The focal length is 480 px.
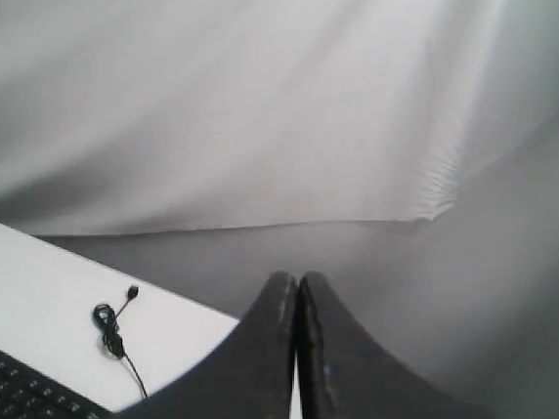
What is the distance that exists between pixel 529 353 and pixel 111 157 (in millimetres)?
894

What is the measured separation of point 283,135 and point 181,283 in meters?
0.407

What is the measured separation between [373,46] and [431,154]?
210 mm

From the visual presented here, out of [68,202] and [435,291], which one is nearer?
[435,291]

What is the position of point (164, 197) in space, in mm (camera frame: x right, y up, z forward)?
(-237, 24, 1001)

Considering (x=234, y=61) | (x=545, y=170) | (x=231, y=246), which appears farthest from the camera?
(x=231, y=246)

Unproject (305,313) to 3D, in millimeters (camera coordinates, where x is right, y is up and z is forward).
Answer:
(5, -21, 98)

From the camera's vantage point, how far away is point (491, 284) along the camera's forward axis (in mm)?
886

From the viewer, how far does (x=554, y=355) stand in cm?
88.6

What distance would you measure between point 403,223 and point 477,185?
0.147 metres

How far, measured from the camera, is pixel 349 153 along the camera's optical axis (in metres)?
0.877

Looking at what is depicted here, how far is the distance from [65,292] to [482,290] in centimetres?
71.3

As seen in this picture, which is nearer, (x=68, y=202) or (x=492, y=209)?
(x=492, y=209)

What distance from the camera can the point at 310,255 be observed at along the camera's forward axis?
38.11 inches

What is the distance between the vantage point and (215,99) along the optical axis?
2.984ft

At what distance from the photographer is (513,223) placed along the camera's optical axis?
0.844 metres

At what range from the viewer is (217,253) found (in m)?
1.020

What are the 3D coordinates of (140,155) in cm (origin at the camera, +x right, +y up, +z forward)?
(-28.1, 10.9, 98.1)

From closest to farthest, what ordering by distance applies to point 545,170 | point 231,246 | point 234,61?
point 545,170 < point 234,61 < point 231,246

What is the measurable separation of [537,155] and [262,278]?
56.3 centimetres

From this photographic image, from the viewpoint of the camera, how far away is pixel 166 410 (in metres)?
0.058

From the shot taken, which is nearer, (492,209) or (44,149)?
(492,209)

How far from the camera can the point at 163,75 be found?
0.918 m
